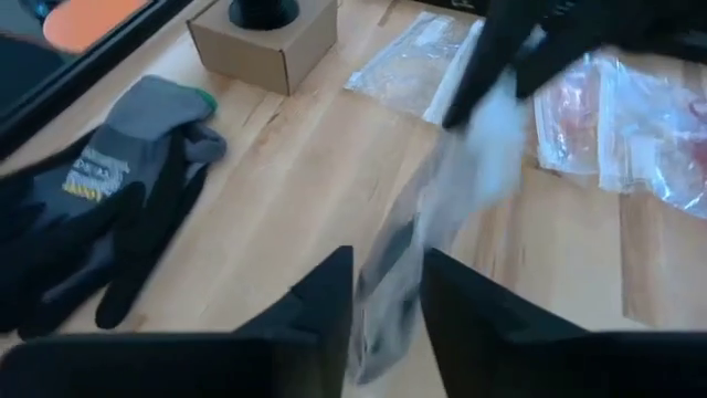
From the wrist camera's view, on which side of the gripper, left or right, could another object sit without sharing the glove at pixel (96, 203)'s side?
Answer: Right.
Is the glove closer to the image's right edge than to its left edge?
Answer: No.
